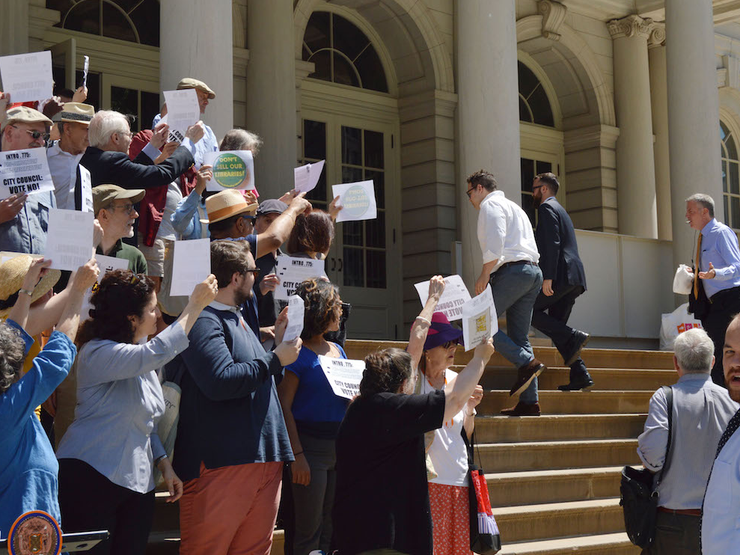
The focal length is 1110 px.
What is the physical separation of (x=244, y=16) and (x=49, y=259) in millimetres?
10018

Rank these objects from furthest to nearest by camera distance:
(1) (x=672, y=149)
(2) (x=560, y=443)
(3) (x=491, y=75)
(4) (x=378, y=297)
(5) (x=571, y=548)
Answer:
(4) (x=378, y=297) > (1) (x=672, y=149) > (3) (x=491, y=75) > (2) (x=560, y=443) > (5) (x=571, y=548)

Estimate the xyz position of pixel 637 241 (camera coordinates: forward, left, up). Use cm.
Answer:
(1332, -322, 44)

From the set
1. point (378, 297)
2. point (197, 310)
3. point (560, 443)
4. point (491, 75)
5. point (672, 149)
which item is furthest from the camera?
point (378, 297)

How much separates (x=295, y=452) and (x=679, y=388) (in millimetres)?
1973

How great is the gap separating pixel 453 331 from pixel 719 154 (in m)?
8.22

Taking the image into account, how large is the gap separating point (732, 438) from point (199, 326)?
7.71ft

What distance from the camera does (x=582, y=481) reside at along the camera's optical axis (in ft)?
25.4

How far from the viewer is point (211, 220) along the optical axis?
5.99 meters

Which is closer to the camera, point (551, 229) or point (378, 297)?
point (551, 229)

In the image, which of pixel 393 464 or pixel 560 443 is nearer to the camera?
pixel 393 464

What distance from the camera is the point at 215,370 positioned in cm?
475

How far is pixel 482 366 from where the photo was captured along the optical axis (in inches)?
190

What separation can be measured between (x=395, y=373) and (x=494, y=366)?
15.2 ft

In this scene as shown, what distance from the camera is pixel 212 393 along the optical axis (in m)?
4.77

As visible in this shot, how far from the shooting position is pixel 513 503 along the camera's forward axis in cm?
732

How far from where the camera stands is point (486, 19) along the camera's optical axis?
1090 cm

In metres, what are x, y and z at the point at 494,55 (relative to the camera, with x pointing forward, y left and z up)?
(10.85, -1.22, 2.17)

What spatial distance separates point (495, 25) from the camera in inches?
429

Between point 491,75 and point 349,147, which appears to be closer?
point 491,75

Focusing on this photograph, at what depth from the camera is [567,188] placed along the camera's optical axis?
1838cm

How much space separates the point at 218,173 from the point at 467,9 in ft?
17.8

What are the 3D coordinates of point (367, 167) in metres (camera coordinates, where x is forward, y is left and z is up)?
(16.04, 0.04, 1.59)
